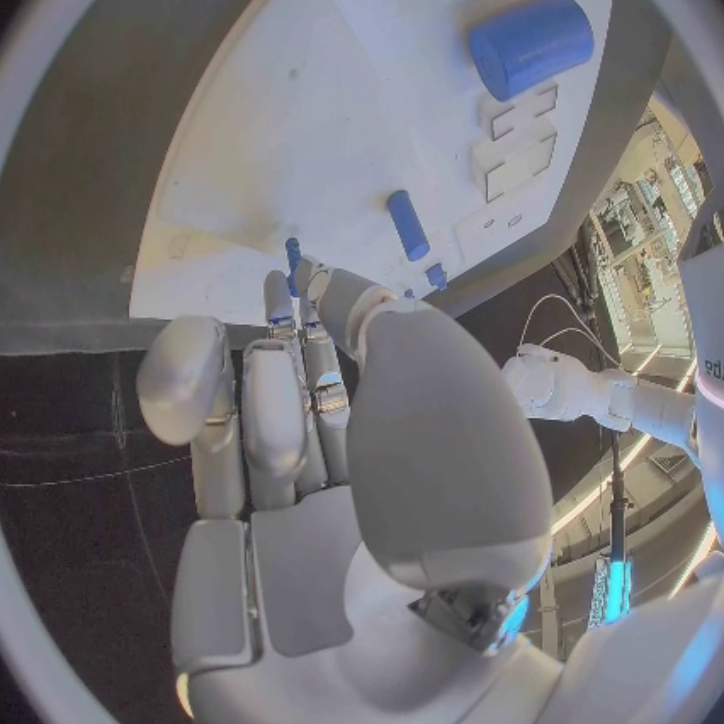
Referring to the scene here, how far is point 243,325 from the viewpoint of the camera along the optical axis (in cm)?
26.0

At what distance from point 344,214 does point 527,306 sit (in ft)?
2.446

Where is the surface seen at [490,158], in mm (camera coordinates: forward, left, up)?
(125, -93, 118)

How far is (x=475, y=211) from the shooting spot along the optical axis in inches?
7.95

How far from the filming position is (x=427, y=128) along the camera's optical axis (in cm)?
11.0

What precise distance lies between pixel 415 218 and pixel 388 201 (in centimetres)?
2.6

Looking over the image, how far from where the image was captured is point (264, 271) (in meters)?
0.186

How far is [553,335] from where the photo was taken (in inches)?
23.94

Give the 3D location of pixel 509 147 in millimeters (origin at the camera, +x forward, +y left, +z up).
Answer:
(114, -105, 123)

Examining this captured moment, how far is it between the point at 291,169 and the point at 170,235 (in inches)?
3.47

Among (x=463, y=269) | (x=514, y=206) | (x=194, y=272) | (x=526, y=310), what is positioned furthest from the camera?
(x=526, y=310)

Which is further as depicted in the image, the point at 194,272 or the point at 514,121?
the point at 194,272

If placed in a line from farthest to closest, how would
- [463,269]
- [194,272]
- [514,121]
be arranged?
[463,269] → [194,272] → [514,121]

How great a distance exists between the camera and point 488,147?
0.120m

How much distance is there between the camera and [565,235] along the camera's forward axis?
0.374 metres

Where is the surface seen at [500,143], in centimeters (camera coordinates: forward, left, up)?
(11.3, -9.7, 12.1)

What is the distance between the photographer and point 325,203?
14.4 cm

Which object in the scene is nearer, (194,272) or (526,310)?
(194,272)

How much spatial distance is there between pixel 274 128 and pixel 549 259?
0.761 metres

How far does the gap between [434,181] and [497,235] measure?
0.170 m

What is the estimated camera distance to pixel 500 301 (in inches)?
26.47

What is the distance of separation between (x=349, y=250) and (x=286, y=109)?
12.7 cm

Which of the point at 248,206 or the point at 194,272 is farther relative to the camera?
the point at 194,272
